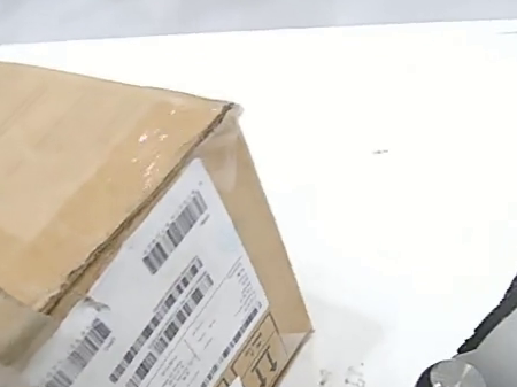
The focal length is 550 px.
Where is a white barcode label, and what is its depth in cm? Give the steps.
Position in the image: (193, 211)
Edges: (146, 267), (203, 197)
Span in pixels = √((203 - 146)² + (267 - 197)²) = 90 px
Physical span ≈ 3.2 cm
Depth = focal length × physical span / span in pixels = 550 × 3.2 / 90 = 19.6 cm
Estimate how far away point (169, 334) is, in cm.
20.6
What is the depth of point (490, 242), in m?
0.299
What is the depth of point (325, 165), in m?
0.379
